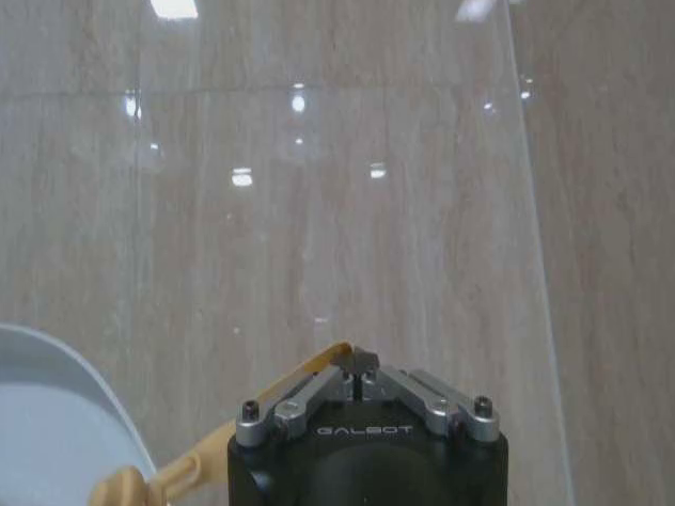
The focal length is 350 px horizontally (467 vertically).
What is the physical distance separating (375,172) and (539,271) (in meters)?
0.222

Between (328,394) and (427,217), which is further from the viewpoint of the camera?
(427,217)

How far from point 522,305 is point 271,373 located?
0.301 m

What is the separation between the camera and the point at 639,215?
295 millimetres

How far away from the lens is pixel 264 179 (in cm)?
40.2

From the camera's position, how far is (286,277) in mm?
392

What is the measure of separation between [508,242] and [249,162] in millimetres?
322

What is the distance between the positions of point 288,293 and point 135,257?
0.565ft

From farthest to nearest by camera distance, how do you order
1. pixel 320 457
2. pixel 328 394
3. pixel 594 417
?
1. pixel 594 417
2. pixel 328 394
3. pixel 320 457

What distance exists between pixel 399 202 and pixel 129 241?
311 millimetres

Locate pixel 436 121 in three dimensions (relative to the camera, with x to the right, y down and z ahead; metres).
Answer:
(0.124, -0.125, 0.431)

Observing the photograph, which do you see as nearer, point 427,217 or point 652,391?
point 652,391

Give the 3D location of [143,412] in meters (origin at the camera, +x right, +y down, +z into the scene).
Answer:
(-0.206, 0.127, 0.358)

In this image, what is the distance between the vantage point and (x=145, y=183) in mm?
388

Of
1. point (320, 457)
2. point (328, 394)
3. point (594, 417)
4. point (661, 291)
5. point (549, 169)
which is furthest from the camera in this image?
point (549, 169)

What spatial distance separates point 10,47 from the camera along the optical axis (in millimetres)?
388

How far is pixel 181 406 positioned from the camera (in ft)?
1.190

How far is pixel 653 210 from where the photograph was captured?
28.2 centimetres

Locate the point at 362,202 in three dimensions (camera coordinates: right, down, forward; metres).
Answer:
(0.029, -0.045, 0.410)

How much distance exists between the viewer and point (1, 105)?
14.94 inches

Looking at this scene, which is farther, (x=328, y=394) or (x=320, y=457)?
(x=328, y=394)

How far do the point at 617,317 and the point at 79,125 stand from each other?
0.585 meters

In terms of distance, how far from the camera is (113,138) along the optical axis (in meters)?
0.389
